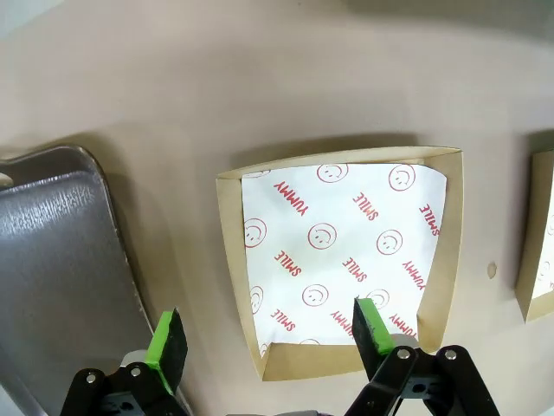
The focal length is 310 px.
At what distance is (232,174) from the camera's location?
157 millimetres

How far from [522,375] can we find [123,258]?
43.7 centimetres

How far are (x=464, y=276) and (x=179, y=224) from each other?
209 mm

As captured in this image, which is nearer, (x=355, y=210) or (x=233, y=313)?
(x=355, y=210)

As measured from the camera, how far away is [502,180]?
182 millimetres

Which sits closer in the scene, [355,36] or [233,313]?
[355,36]

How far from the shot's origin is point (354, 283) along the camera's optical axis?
20.4 cm

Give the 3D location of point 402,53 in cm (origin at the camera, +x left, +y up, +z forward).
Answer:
(-7.5, 9.4, 16.0)

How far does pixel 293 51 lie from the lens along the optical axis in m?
0.161

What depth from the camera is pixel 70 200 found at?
18.4 centimetres

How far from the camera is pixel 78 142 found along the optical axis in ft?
0.575

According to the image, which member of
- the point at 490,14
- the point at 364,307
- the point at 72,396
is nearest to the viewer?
the point at 72,396

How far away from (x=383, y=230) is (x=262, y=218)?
0.077m

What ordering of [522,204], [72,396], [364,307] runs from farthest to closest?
[522,204] → [364,307] → [72,396]

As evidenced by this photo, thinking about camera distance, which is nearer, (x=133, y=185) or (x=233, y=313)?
(x=133, y=185)

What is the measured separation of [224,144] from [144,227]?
77 millimetres

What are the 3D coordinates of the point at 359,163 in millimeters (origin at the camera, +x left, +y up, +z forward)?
(-48, 28, 175)

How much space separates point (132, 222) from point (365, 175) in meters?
0.150

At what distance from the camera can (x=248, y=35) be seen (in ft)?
0.519

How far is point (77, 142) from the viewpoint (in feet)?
0.575

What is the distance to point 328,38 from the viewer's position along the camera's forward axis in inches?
6.24

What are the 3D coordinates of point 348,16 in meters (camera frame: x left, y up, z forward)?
(-0.042, 0.113, 0.154)

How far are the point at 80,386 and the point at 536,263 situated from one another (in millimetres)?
277
